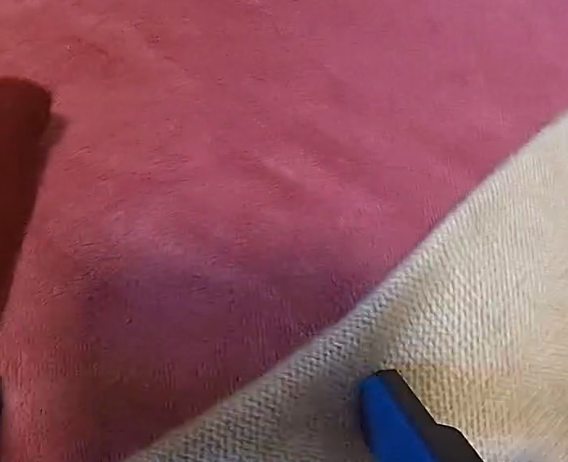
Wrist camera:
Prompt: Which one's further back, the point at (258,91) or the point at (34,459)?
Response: The point at (258,91) is farther.

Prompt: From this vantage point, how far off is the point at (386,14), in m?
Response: Close to 0.171 metres.

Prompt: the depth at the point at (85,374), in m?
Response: Approximately 0.117 metres.

